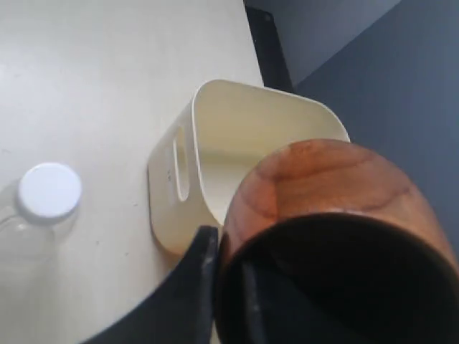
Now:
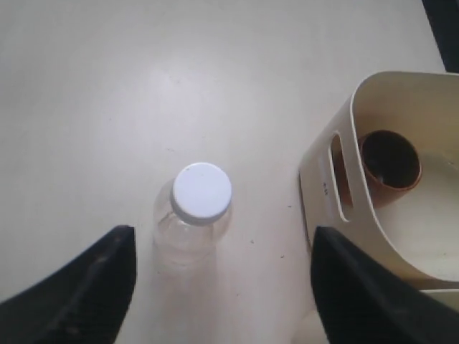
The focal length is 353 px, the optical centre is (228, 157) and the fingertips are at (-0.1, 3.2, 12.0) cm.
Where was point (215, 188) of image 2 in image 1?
[65, 188]
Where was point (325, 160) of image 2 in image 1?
[170, 150]
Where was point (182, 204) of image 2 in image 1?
[29, 204]
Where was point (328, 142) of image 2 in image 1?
[174, 135]
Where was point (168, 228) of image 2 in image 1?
[2, 235]
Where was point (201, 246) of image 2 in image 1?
[41, 252]
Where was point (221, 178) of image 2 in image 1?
[71, 177]
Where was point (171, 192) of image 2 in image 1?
[15, 194]
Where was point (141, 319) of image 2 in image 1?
out of view
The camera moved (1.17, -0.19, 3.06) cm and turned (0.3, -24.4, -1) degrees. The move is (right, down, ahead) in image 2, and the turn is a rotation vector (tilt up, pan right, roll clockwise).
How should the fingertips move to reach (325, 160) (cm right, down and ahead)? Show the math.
In image 1: (170, 150)
Lens distortion: small
With the camera's turn undone = (170, 150) rotated by (-0.3, 24.4, 1) degrees = (323, 152)
Disparity in y = 152 - 160 = -8 px, too small to triangulate
Depth ≈ 33.1 cm
Right of the camera = (x - centre x) * depth / focal length = (325 - 228) * 33.1 / 353 = 9.1 cm
Down from the camera = (y - centre y) * depth / focal length = (160 - 157) * 33.1 / 353 = 0.3 cm
From the fingertips = (right, down, depth) - fingertips = (9.1, 0.3, 33.1) - (-0.1, 3.2, 12.0) = (9.2, -2.9, 21.1) cm
Would the fingertips close on that exact spot? no
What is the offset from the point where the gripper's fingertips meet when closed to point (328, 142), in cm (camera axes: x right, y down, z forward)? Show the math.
In image 1: (174, 135)
Lens distortion: small
With the camera's turn undone = (174, 135) rotated by (-0.3, 24.4, 1) degrees = (328, 137)
Disparity in y = 137 - 142 = -5 px, too small to triangulate
Depth ≈ 32.4 cm
Right of the camera = (x - centre x) * depth / focal length = (328 - 228) * 32.4 / 353 = 9.2 cm
Down from the camera = (y - centre y) * depth / focal length = (142 - 157) * 32.4 / 353 = -1.4 cm
From the fingertips = (right, down, depth) - fingertips = (9.2, -1.4, 32.4) - (-0.1, 3.2, 12.0) = (9.3, -4.6, 20.4) cm
Would the fingertips close on that exact spot? no
